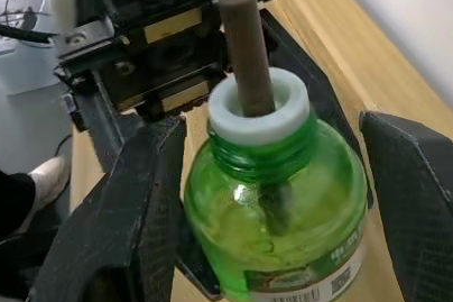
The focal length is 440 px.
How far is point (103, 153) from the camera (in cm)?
13.7
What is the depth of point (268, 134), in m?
0.09
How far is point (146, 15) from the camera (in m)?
0.12
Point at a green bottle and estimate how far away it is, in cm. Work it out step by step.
Pixel: (276, 190)
Endpoints: (194, 231), (354, 155)
Span in the image = sqrt((354 - 194)^2 + (231 - 155)^2) = 177 px
Real span: about 4.1 cm
Distance from the camera = focal length * real span / span in the image = 440 * 4.1 / 177 = 10.2 cm
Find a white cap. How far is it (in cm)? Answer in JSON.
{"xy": [236, 128], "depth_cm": 8.9}
